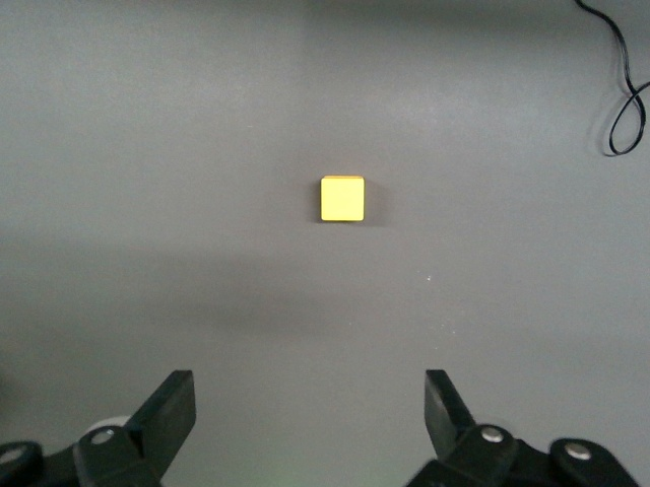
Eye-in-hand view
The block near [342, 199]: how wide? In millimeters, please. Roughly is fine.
Edge to edge, the block near [342, 199] spans 54 mm.

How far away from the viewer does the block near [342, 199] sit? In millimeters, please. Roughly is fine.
Relative to the camera, the block near [342, 199] sits at a depth of 465 mm.

